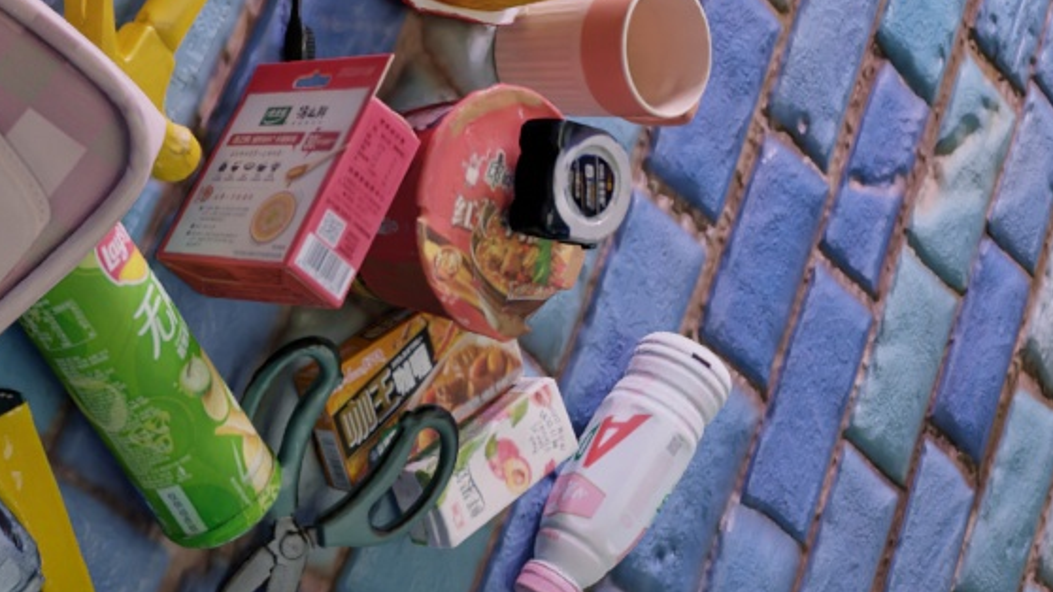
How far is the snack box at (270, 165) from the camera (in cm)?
89.9
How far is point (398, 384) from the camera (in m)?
1.01
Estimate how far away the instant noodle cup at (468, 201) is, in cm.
97.0
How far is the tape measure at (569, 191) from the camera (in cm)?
93.3
